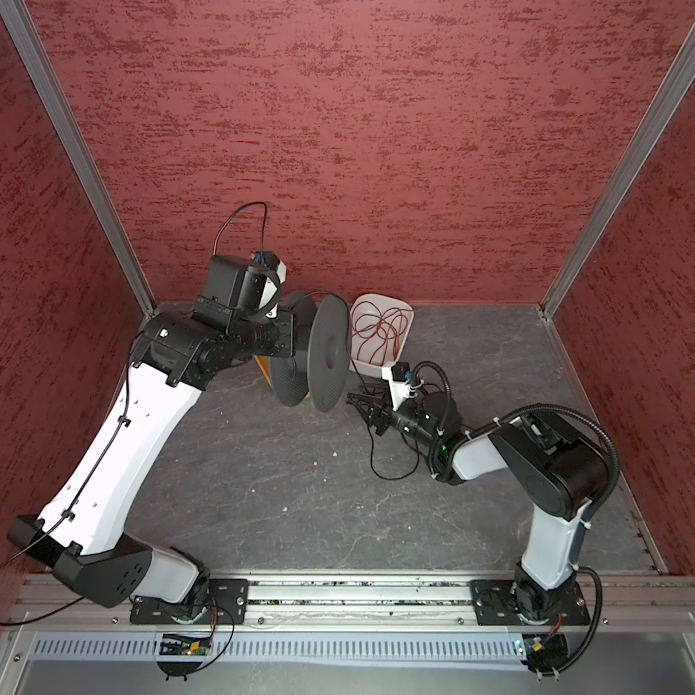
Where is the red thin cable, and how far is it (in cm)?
(387, 323), 117.8 cm
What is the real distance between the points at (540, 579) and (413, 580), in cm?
24.2
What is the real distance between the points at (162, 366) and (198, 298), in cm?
9.7
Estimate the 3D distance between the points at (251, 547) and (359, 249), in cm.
75.2
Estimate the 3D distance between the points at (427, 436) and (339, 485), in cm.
23.8
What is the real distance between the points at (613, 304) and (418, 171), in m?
0.566
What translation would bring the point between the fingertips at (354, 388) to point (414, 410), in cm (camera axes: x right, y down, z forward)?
11.4, 3.5, -6.9
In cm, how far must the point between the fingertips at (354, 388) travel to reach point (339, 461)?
17.7
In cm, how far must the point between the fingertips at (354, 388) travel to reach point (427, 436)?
18.3
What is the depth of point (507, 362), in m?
1.114
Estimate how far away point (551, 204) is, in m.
1.010
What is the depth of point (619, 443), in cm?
97.9
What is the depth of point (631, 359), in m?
0.933
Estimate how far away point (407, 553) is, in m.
0.817
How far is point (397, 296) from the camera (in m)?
1.215
